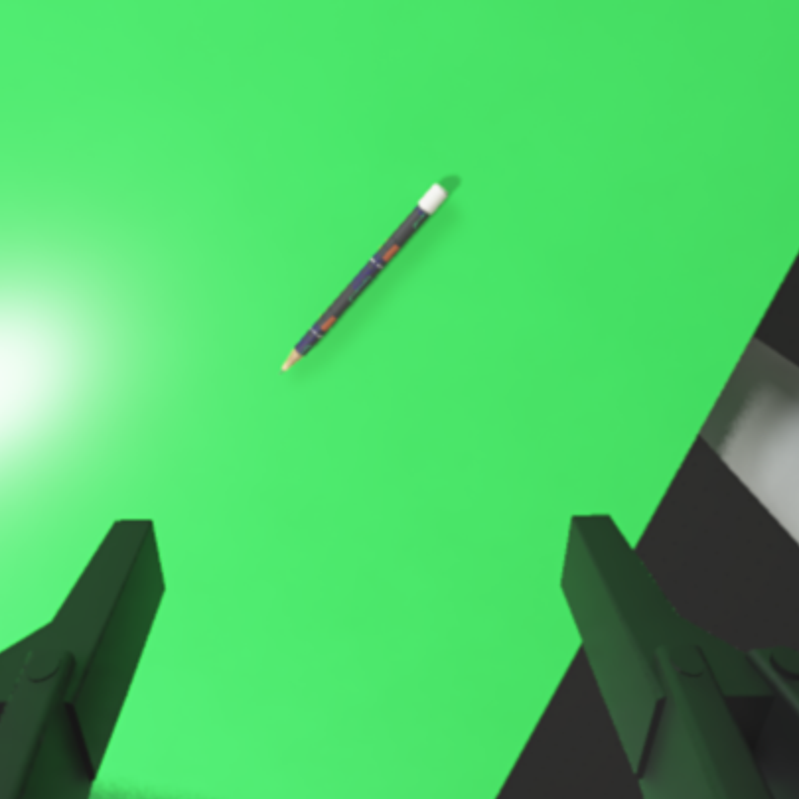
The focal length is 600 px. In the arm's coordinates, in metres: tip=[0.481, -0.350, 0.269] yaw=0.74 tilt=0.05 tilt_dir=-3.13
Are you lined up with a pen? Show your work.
Pen: at (367, 273)
Spot straight below the gripper: (371, 271)
Offset right in the picture ≈ -0.002 m
Offset up in the picture ≈ -0.001 m
Picture right, in the arm's axes = (cos(yaw), sin(yaw)) = (cos(0.74), sin(0.74)) = (0.738, 0.674)
Picture up, in the arm's axes = (-sin(yaw), cos(yaw)) = (-0.674, 0.738)
Move = offset right × picture right + offset up × picture up = -0.002 × (0.738, 0.674) + (-0.001) × (-0.674, 0.738) = (-0.001, -0.002) m
New position = tip + move = (0.481, -0.350) + (-0.001, -0.002) = (0.480, -0.352) m
Length of the move = √((-0.001)² + (-0.002)²) = 0.002 m
Lined up (within 0.02 m)? 0.002 < 0.02, so yes
